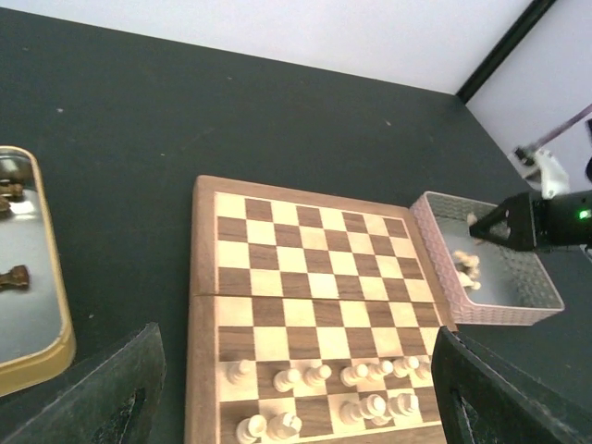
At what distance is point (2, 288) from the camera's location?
0.922ft

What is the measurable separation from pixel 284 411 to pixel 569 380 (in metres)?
0.398

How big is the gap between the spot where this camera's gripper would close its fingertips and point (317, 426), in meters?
0.233

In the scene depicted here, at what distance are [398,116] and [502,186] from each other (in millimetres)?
243

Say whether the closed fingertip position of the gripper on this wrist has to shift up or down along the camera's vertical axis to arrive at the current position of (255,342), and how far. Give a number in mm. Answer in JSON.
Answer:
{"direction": "down", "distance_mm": 68}

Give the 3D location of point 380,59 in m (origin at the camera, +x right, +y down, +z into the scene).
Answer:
(0.176, -0.349, 0.763)

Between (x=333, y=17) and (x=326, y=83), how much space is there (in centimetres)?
11.6

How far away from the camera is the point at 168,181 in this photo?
405mm

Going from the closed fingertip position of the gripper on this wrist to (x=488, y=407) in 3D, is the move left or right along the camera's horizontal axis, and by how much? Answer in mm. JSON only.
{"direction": "right", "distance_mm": 36}

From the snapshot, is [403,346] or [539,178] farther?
[539,178]

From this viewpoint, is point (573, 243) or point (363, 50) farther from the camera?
point (363, 50)

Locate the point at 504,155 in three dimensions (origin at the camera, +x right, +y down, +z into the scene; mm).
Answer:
(451, -149, 783)

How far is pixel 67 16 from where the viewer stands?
521 mm

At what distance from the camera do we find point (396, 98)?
746 millimetres

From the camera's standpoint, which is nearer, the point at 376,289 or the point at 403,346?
the point at 403,346

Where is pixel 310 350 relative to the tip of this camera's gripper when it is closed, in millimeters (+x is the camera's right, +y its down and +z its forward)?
(11, 79, 229)

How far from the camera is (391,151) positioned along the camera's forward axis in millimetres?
617

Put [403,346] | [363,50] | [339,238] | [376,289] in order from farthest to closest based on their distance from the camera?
[363,50] > [339,238] > [376,289] > [403,346]

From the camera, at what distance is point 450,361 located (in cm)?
8.4

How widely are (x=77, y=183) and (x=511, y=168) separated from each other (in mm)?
781

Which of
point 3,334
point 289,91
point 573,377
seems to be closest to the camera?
point 3,334

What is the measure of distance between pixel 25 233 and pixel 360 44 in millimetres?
655

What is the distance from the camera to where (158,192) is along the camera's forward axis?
1.283ft

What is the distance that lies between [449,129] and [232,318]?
63.9cm

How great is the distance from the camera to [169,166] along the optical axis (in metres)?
0.417

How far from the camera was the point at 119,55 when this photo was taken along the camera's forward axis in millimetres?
503

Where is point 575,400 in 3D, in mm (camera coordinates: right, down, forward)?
(342, 216, 441)
